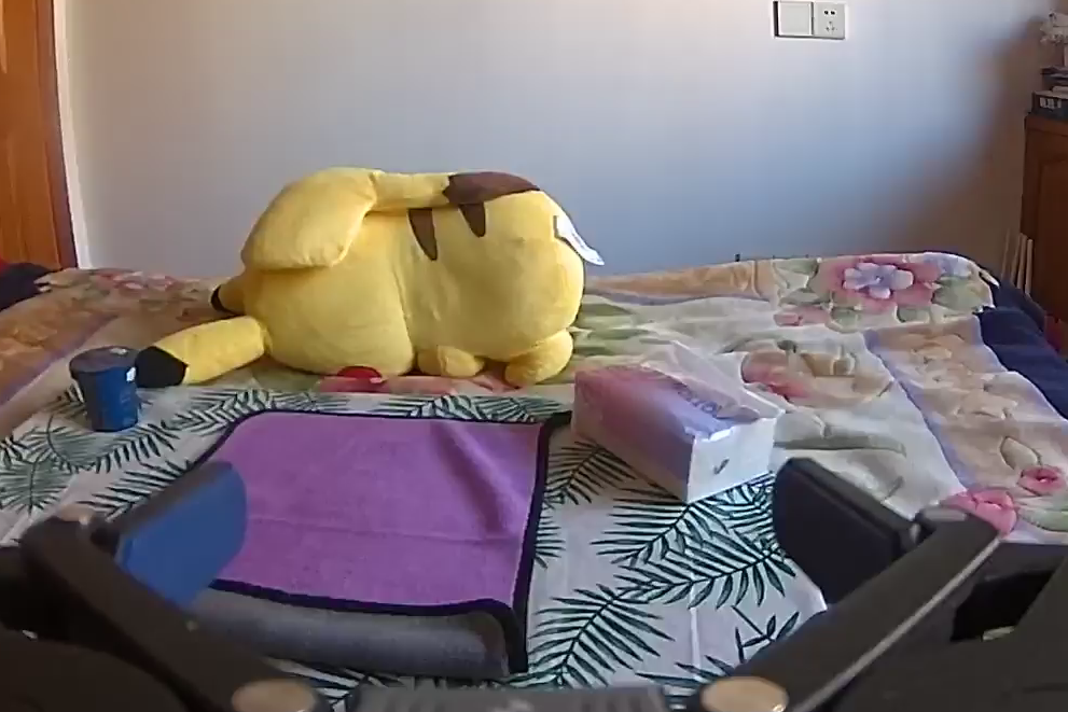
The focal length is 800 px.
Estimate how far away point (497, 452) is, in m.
0.62
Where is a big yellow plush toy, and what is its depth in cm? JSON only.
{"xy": [446, 276], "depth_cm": 82.5}
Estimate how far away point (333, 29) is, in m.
1.76
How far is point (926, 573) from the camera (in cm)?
7.3
